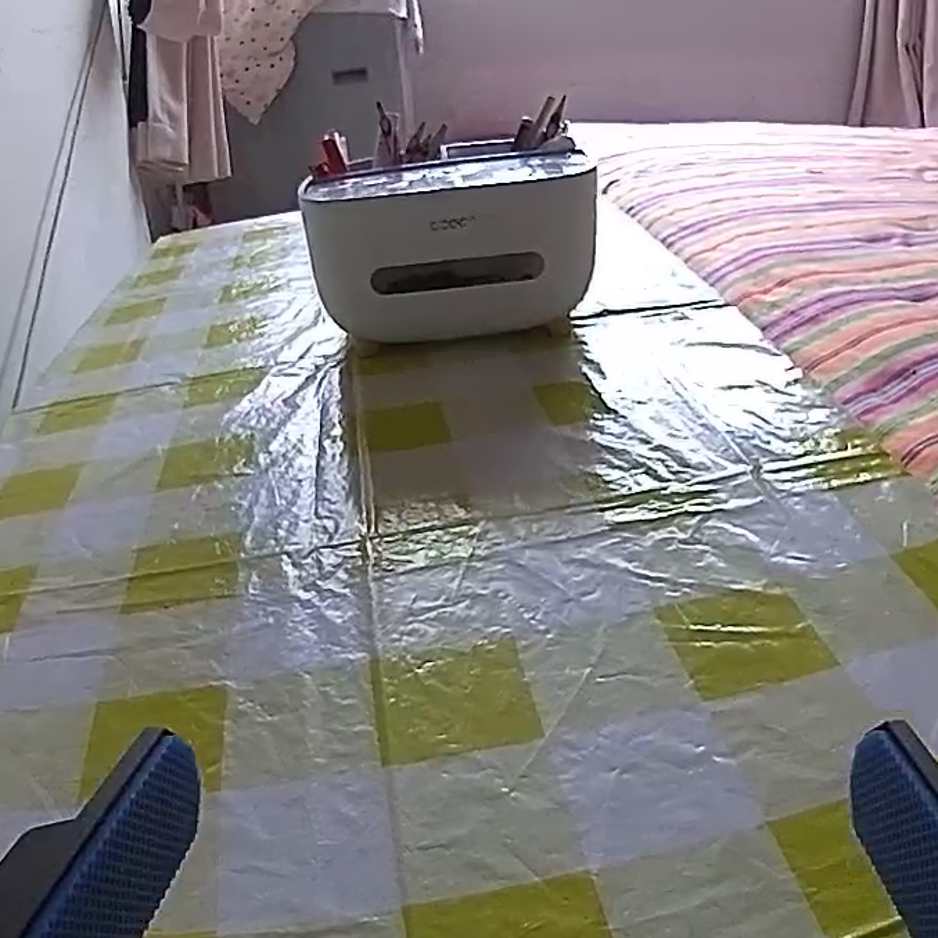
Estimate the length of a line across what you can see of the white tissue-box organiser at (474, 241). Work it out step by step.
Actual size: about 18.9 cm
Edges: (313, 260), (594, 225)
Size in the image = sqrt((594 - 313)^2 + (260 - 225)^2) = 283 px
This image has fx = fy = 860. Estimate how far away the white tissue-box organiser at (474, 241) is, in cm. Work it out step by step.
Depth = focal length * actual size / size in the image = 860 * 18.9 / 283 = 57.4 cm
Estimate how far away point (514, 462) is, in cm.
44.6
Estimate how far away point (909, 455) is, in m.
0.457
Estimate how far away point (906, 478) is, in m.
0.408
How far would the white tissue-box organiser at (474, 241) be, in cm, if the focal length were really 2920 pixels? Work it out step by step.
Depth = focal length * actual size / size in the image = 2920 * 18.9 / 283 = 195.0 cm
